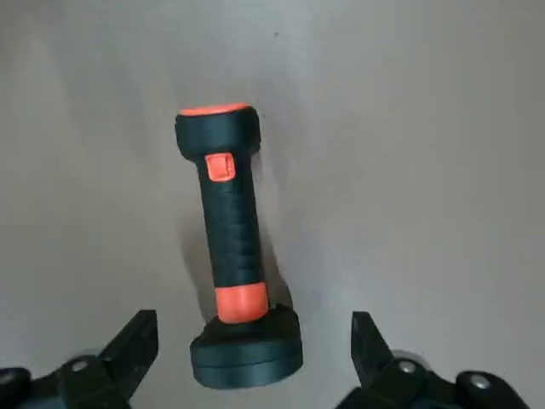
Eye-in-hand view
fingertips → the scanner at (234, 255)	1.8 inches.
